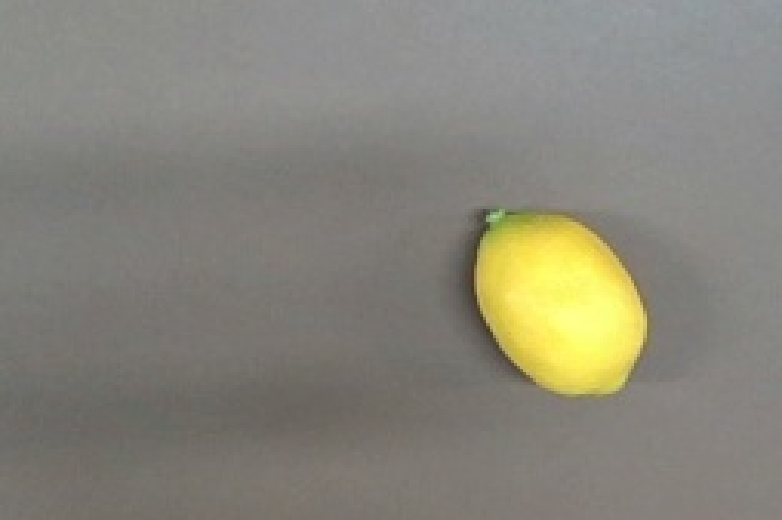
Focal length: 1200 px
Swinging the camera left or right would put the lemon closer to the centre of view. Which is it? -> Right.
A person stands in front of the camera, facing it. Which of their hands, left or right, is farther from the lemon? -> Right.
